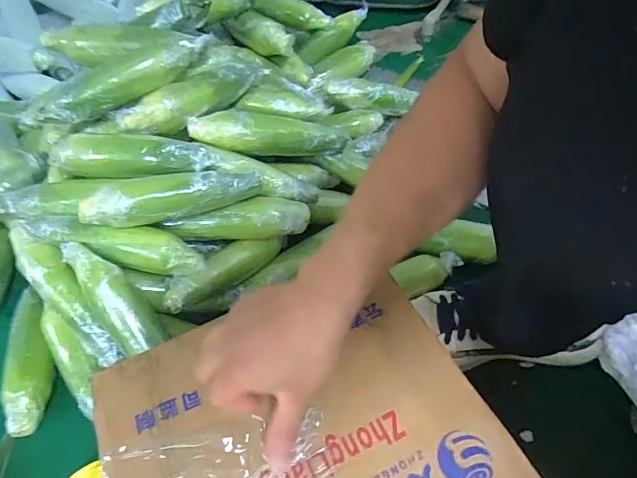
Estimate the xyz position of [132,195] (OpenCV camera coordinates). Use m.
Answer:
(-0.227, -0.054, 0.518)

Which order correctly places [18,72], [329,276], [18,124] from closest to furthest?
1. [329,276]
2. [18,124]
3. [18,72]

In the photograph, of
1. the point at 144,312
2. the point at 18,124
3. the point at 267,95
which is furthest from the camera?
the point at 18,124

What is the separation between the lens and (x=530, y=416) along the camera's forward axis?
0.538m

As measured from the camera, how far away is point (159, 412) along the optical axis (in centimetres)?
36.1

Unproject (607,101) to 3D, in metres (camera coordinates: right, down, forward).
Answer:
(0.231, -0.110, 0.345)

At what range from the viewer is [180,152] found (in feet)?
1.801

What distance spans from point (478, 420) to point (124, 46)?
0.641m

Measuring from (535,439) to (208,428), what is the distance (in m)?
0.403

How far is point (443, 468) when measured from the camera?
327 millimetres

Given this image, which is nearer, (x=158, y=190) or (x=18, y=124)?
(x=158, y=190)

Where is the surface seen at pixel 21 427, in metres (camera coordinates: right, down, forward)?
(-0.362, 0.230, 0.517)

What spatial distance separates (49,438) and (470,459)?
1.713ft

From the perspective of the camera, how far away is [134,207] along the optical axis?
0.513 metres

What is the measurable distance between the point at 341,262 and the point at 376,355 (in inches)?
4.27

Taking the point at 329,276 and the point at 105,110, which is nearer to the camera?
the point at 329,276

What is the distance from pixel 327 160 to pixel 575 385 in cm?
46.8

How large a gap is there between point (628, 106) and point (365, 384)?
0.310m

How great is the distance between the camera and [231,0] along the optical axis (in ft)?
2.520

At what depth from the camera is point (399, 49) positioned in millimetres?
1011

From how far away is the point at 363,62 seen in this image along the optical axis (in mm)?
889

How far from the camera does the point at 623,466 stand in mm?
488

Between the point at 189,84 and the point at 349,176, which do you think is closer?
the point at 189,84
